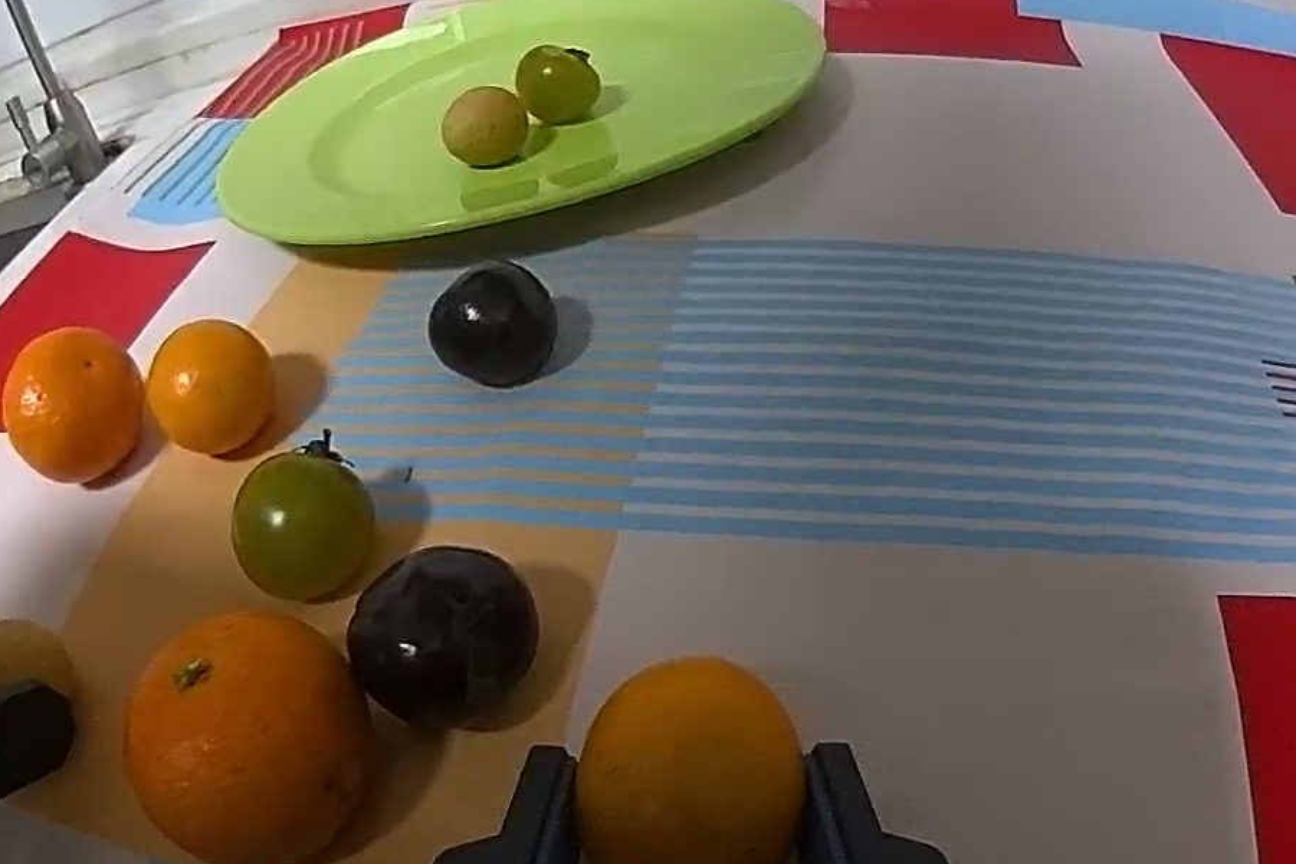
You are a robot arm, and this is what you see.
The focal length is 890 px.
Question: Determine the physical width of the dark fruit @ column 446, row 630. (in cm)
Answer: 2.9 cm

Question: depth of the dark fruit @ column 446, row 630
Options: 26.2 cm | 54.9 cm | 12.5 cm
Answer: 12.5 cm

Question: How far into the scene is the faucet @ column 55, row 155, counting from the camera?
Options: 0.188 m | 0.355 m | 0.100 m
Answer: 0.355 m

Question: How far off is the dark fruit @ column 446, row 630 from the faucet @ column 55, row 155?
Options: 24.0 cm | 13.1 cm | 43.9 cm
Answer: 43.9 cm

